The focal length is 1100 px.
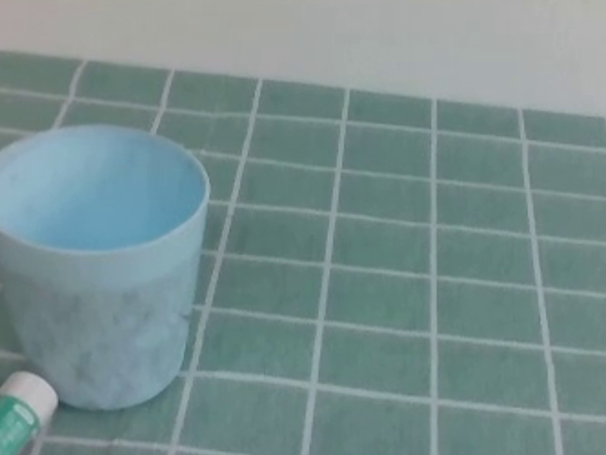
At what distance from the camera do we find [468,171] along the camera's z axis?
58.1 cm

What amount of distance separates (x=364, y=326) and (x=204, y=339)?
0.07 meters

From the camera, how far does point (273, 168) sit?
1.863ft

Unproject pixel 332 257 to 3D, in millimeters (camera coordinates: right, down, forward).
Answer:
(14, 14, 511)

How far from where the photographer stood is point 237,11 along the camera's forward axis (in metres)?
0.63

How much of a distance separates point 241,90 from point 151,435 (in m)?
0.27

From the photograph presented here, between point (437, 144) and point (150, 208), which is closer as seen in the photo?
point (150, 208)

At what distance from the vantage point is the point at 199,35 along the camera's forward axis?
636mm

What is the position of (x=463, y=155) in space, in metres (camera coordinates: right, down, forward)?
(0.086, -0.038, 0.592)

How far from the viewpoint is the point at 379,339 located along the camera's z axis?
1.529 ft

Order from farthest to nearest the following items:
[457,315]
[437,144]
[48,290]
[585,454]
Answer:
[437,144]
[457,315]
[585,454]
[48,290]

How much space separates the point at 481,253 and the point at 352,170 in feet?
0.29

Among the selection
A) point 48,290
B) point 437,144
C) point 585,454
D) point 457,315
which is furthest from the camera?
point 437,144

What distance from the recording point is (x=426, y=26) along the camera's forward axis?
0.62m

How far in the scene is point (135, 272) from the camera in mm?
369

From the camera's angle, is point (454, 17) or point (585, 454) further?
point (454, 17)

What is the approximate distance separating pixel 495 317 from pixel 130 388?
0.17 meters

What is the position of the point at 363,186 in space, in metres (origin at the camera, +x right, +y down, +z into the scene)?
(0.031, -0.021, 0.562)

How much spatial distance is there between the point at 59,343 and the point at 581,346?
22.4 centimetres

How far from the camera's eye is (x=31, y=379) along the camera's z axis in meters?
0.40

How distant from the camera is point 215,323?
466 millimetres

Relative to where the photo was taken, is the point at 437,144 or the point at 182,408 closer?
the point at 182,408

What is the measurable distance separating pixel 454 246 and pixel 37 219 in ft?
0.67
